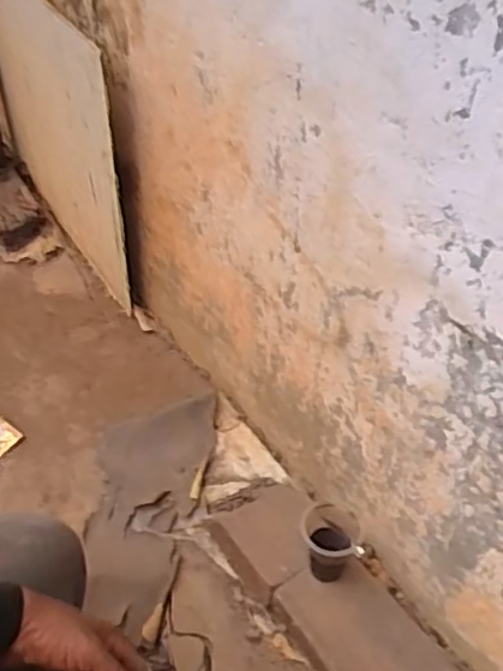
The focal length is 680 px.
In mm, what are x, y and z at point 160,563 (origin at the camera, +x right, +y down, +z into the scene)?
(-124, 311, 931)

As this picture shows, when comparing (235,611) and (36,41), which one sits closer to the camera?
(235,611)

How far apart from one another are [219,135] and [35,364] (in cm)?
60.7

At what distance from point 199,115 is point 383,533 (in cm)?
58.0

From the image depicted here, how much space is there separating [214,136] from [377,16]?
0.34 m

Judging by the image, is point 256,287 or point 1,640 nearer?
point 1,640

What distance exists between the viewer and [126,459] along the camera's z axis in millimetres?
1062

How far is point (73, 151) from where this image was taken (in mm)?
1237

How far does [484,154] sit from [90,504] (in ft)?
2.44

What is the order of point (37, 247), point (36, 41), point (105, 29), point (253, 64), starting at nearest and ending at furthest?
point (253, 64), point (105, 29), point (36, 41), point (37, 247)

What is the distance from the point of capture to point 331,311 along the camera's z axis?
0.77 meters

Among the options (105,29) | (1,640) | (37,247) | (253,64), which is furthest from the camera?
(37,247)

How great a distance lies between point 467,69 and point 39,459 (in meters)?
0.85

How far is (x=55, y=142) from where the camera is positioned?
1.33m

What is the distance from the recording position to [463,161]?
0.53 m

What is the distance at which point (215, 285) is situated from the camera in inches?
40.20

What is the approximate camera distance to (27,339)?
1288mm

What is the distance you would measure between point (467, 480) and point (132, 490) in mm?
526

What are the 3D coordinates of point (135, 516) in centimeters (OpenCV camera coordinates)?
(-16.7, 26.0, 97.7)

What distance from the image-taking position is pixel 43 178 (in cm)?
150.1

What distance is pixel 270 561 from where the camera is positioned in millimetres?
869

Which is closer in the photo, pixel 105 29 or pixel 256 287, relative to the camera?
pixel 256 287

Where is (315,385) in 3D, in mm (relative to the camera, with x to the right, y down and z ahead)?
(82, 64, 870)
